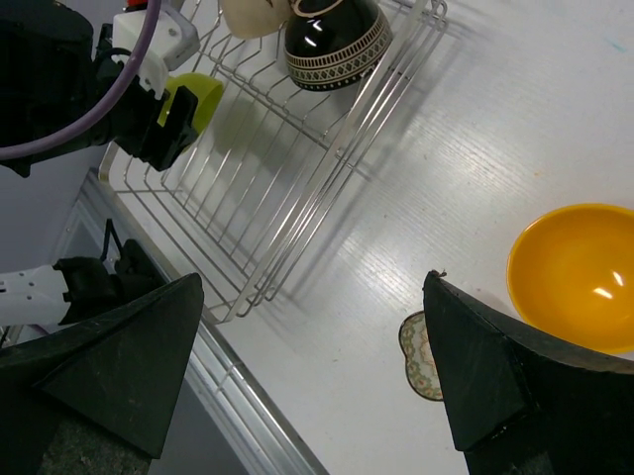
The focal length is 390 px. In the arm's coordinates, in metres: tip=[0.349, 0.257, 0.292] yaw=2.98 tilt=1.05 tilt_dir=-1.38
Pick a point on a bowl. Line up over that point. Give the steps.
Bowl: pixel (571, 261)
Going straight down, the gripper lands at: (468, 271)
Offset right in the image: about 0.087 m
Offset up in the image: about 0.010 m
Image right, in the arm's axes = (cos(yaw), sin(yaw)) = (cos(2.98), sin(2.98)) = (-0.987, 0.161)
Image up, in the arm's axes = (-sin(yaw), cos(yaw)) = (-0.161, -0.987)
Move = offset right * image right + offset up * image up = 0.087 * (-0.987, 0.161) + 0.010 * (-0.161, -0.987) = (-0.087, 0.004) m
Goal = tip + move = (0.349, 0.257) + (-0.087, 0.004) = (0.262, 0.261) m
Length of the move = sqrt((-0.087)^2 + 0.004^2) = 0.087 m
Lined up to begin with (within 0.02 m)? 0.087 >= 0.02, so no
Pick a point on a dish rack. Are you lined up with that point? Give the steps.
Dish rack: pixel (234, 215)
Going straight down, the gripper lands at: (468, 271)
Offset right in the image: about -0.313 m
Offset up in the image: about 0.077 m
Image right, in the arm's axes = (cos(yaw), sin(yaw)) = (cos(2.98), sin(2.98)) = (-0.987, 0.161)
Image up, in the arm's axes = (-sin(yaw), cos(yaw)) = (-0.161, -0.987)
Move = offset right * image right + offset up * image up = -0.313 * (-0.987, 0.161) + 0.077 * (-0.161, -0.987) = (0.297, -0.126) m
Goal = tip + move = (0.349, 0.257) + (0.297, -0.126) = (0.646, 0.131) m
Length of the move = sqrt(0.297^2 + (-0.126)^2) = 0.323 m
Lined up (within 0.02 m)? 0.323 >= 0.02, so no
